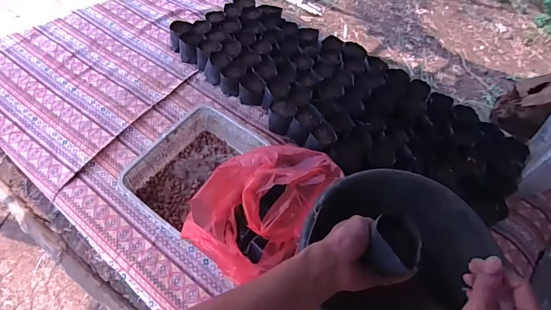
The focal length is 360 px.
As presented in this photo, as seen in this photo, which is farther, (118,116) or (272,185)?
(118,116)

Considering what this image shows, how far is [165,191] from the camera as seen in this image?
0.79 meters

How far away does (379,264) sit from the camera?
488 millimetres

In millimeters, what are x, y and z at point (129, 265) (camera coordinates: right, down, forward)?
(-294, 220, 699)

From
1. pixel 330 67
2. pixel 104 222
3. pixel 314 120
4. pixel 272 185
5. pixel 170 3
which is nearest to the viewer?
pixel 272 185

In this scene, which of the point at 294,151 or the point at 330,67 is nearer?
the point at 294,151

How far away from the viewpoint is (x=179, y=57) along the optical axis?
40.37 inches

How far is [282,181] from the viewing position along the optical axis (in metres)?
0.65

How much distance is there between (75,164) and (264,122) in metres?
0.48

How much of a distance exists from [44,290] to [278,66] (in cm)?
126.5

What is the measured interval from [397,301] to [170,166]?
0.53 metres

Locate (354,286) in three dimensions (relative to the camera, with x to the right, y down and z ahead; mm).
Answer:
(96, 165, 478)

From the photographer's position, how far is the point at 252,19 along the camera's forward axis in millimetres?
1068

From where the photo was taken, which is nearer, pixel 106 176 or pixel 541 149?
pixel 106 176

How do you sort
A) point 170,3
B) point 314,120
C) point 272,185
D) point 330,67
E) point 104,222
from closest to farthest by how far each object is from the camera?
1. point 272,185
2. point 104,222
3. point 314,120
4. point 330,67
5. point 170,3

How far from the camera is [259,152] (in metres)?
0.72

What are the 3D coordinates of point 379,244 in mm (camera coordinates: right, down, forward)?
(129, 112, 484)

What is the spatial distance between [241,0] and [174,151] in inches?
22.39

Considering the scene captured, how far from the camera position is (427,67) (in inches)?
106.80

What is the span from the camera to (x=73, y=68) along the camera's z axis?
0.95 metres

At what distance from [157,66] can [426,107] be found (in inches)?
29.03

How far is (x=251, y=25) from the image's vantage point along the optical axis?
1055 mm

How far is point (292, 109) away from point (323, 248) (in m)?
0.48
